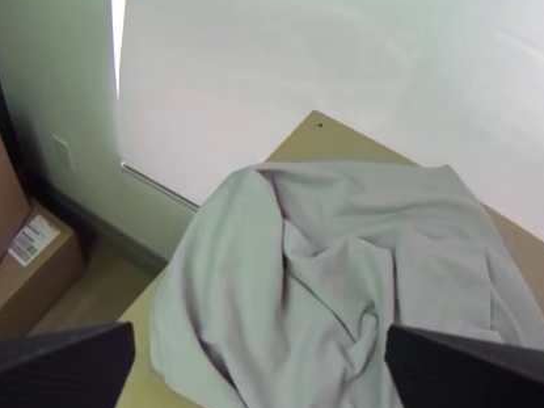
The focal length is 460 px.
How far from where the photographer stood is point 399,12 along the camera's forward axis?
1.668 feet

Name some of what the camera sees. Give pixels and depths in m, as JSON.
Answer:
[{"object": "smaller labelled box", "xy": [39, 268], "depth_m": 1.136}]

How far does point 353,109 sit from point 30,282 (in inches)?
39.15

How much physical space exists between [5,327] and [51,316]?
0.191m

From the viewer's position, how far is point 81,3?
77.9 centimetres

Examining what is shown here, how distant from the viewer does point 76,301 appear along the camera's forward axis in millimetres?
1316

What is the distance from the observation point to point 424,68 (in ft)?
1.769

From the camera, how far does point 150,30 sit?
738 millimetres

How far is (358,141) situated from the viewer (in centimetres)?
62.0

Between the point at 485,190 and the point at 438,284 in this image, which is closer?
the point at 438,284

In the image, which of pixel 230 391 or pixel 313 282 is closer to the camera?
pixel 230 391

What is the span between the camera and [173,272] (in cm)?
41.9

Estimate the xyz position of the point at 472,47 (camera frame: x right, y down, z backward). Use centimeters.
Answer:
(24.2, -19.0, -48.7)

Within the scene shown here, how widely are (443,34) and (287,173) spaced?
25.8 cm

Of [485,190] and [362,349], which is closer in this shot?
[362,349]

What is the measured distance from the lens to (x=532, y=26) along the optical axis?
430mm

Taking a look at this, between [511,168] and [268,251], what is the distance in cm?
36.2

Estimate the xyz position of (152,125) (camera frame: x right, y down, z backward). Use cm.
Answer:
(-24.7, -16.5, -91.2)
